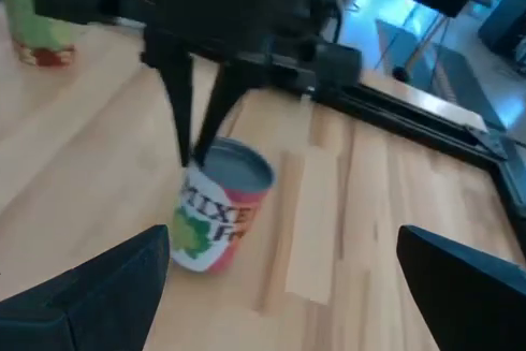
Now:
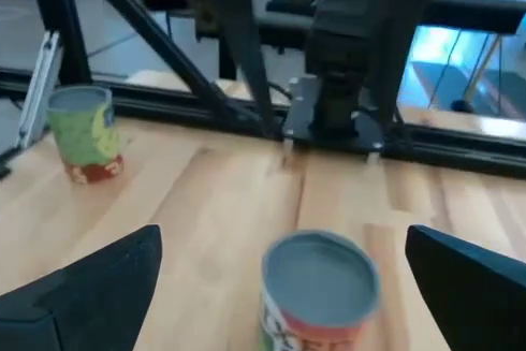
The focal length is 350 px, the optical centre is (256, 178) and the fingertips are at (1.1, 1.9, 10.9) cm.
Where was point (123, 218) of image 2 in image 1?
[72, 106]
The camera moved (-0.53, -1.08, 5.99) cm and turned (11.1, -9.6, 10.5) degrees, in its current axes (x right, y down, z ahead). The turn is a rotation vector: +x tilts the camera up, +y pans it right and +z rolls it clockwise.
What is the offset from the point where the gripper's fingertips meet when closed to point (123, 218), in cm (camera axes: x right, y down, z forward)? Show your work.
Match in image 1: (72, 106)
Lens distortion: small, but the point shifts too little to triangulate reliably
Estimated depth ≈ 33.1 cm
Right of the camera = (x - centre x) · depth / focal length = (123 - 256) · 33.1 / 350 = -12.6 cm
Down from the camera = (y - centre y) · depth / focal length = (218 - 178) · 33.1 / 350 = 3.8 cm
Offset = (right, down, depth) - fingertips = (-12.6, 3.8, 33.1) - (1.1, 1.9, 10.9) = (-13.7, 1.9, 22.2) cm
Would the fingertips close on that exact spot? no
